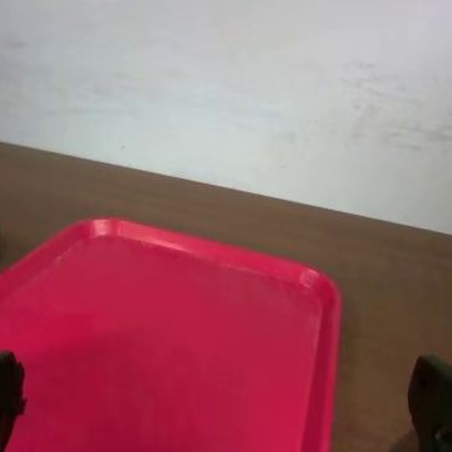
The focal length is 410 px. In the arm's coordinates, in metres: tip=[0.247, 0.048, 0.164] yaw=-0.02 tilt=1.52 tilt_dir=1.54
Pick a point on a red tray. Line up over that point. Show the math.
Red tray: at (168, 328)
Spot straight below the gripper: below the image
Gap right in the image ≈ -0.024 m
Gap up in the image ≈ 0.202 m
Image right, in the arm's axes = (cos(yaw), sin(yaw)) = (cos(-0.02), sin(-0.02)) = (1.000, -0.020)
Image up, in the arm's axes = (-sin(yaw), cos(yaw)) = (0.020, 1.000)
Move = gap right · image right + gap up · image up = -0.024 · (1.000, -0.020) + 0.202 · (0.020, 1.000) = (-0.020, 0.202) m
Target = tip + move = (0.247, 0.048) + (-0.020, 0.202) = (0.227, 0.250) m
Distance to move = √((-0.020)² + 0.202²) = 0.203 m
Lined up to begin with (within 0.02 m)? 0.203 ≥ 0.02, so no
